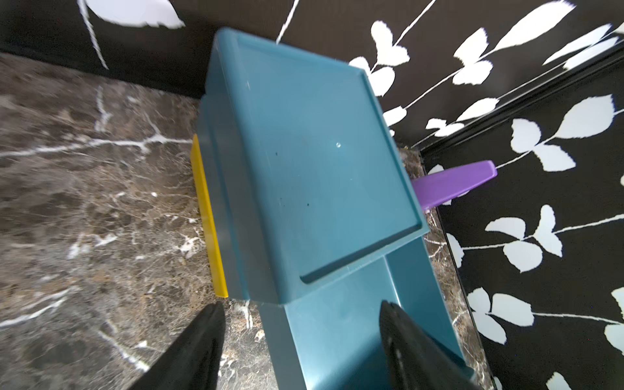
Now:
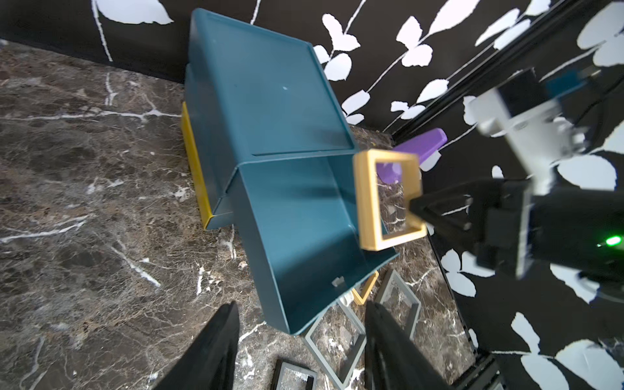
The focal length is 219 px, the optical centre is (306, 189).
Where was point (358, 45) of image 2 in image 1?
[407, 59]
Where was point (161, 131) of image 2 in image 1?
[166, 163]
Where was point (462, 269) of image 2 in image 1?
[492, 312]
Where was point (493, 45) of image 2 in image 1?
[564, 64]
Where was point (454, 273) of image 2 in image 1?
[482, 314]
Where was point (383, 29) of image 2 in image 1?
[442, 42]
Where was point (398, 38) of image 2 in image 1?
[456, 53]
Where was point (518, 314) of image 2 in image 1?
[556, 374]
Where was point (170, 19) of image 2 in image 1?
[180, 21]
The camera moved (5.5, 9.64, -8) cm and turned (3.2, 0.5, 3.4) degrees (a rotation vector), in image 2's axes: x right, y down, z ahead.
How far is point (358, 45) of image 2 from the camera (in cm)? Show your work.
Match in image 1: (407, 59)
Lens distortion: small, but non-square pixels can throw off triangulation
Depth by eye ≈ 51.8 cm
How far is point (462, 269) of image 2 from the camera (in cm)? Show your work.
Match in image 1: (492, 312)
Lens distortion: small, but non-square pixels can throw off triangulation
Depth by eye ≈ 70.5 cm
